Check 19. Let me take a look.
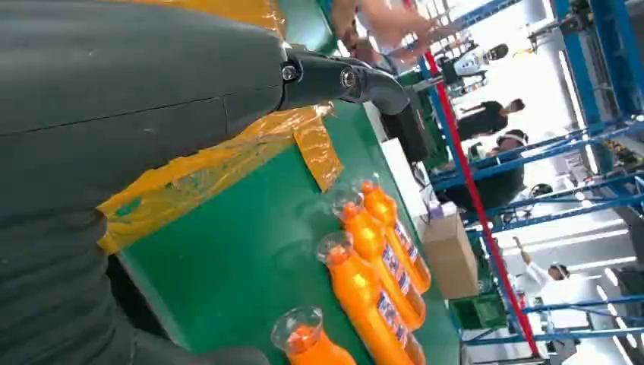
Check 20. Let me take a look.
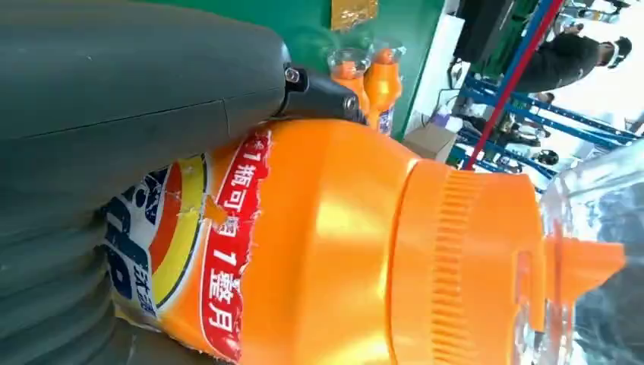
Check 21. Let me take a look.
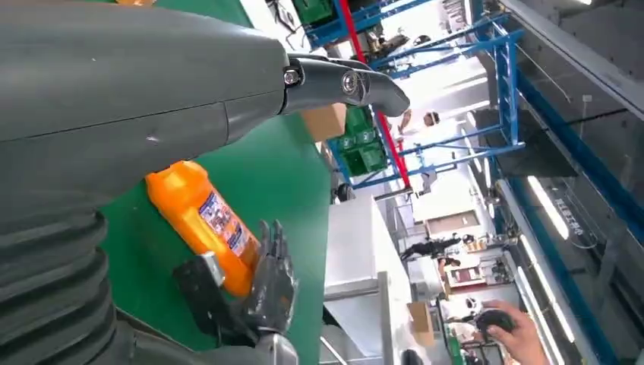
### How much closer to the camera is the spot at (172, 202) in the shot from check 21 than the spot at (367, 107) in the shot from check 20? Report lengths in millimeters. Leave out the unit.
119

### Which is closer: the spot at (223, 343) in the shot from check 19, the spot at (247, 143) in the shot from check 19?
spot at (223, 343) in the shot from check 19

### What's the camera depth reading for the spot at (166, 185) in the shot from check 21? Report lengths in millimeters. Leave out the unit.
390

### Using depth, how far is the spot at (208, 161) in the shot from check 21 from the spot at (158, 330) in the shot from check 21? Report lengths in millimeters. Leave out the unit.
286

